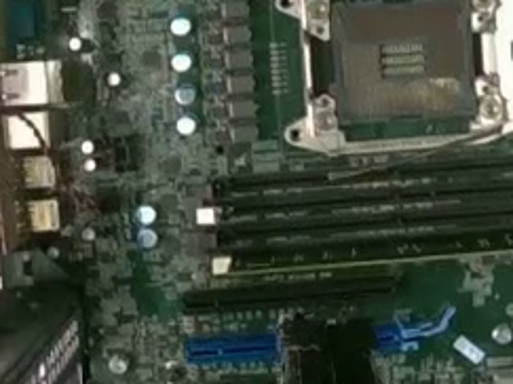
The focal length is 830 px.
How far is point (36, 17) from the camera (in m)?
0.34
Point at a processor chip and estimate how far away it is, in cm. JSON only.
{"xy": [400, 51], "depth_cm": 35.0}
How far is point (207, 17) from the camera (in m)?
0.35
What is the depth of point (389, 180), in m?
0.35
